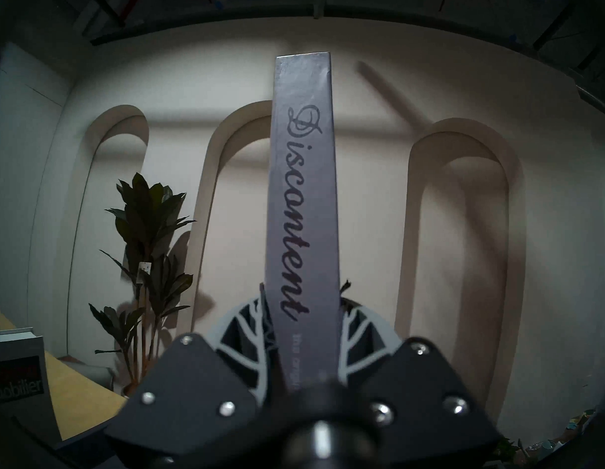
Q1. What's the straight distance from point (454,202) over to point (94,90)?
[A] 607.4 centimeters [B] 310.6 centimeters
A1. [B] 310.6 centimeters

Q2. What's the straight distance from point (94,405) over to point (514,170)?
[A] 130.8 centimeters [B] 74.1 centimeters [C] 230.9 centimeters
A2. [C] 230.9 centimeters

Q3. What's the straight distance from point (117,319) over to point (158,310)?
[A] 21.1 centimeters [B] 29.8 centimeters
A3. [B] 29.8 centimeters

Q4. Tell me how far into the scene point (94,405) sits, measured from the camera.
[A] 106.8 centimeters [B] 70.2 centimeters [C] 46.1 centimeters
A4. [C] 46.1 centimeters

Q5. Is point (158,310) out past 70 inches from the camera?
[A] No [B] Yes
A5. [A] No

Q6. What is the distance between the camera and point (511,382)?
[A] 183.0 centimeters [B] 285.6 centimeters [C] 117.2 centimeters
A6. [C] 117.2 centimeters

